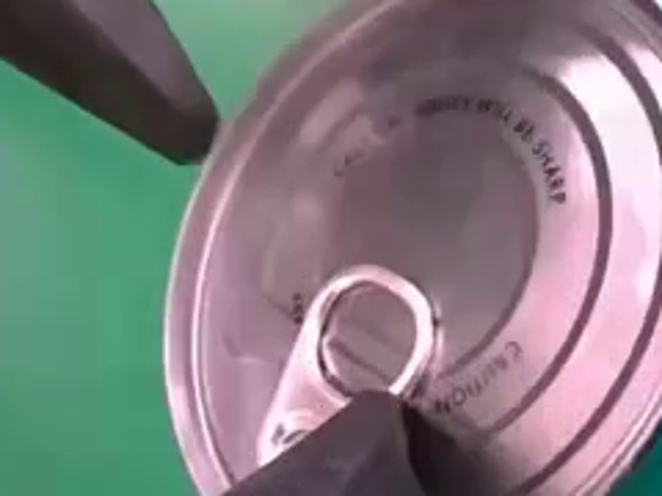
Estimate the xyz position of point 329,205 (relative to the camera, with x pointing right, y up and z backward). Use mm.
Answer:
(0, 6, -124)

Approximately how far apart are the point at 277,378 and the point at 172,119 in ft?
0.135

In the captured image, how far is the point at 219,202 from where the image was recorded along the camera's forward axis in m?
0.135

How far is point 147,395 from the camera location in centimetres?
18.3

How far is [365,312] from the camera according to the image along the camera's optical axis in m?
0.113

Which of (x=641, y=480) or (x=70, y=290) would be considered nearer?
(x=641, y=480)

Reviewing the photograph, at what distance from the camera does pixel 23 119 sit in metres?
0.275

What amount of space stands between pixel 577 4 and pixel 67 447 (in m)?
0.137

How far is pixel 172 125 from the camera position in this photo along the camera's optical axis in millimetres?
135

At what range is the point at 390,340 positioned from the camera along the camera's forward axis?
4.30 inches

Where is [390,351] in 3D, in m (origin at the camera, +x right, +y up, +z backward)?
(0.007, -0.012, -0.109)

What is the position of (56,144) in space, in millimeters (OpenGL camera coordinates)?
(-69, 27, -254)

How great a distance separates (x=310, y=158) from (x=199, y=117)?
18mm

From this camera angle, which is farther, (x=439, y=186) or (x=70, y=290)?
(x=70, y=290)

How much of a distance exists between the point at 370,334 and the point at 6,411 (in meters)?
0.128

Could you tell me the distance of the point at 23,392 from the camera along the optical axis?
211mm

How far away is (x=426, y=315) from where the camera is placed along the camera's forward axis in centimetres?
10.6

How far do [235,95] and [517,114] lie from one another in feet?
0.357

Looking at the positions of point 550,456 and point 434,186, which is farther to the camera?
point 434,186

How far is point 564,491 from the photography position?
89 mm

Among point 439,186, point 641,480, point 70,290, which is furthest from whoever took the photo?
point 70,290

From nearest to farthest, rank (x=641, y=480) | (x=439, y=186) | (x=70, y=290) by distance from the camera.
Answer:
(x=641, y=480) < (x=439, y=186) < (x=70, y=290)

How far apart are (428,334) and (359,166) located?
0.029 metres
